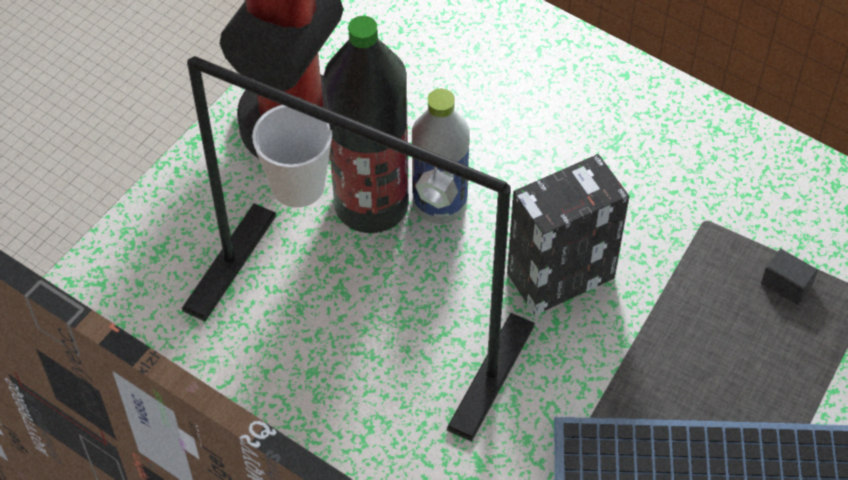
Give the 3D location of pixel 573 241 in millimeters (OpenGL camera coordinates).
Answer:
(159, -2, -1734)

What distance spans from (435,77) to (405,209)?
0.686 ft

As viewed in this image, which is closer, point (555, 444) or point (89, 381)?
point (89, 381)

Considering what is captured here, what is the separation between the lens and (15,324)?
1293 millimetres

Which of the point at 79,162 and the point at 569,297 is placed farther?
the point at 79,162

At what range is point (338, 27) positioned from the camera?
2.061 m

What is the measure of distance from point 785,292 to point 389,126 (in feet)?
1.596

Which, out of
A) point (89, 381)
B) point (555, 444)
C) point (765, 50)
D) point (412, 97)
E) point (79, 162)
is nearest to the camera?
point (89, 381)

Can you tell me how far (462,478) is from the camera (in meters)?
1.716

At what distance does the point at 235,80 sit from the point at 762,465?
0.678 metres

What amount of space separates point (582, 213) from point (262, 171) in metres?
0.430

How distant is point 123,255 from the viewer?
1.871 metres

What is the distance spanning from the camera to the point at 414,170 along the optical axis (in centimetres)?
183.8

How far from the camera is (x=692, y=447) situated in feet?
5.632

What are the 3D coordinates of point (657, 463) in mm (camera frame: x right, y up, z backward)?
(244, -234, -1707)

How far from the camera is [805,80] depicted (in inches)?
83.97

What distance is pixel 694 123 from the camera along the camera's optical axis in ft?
6.482
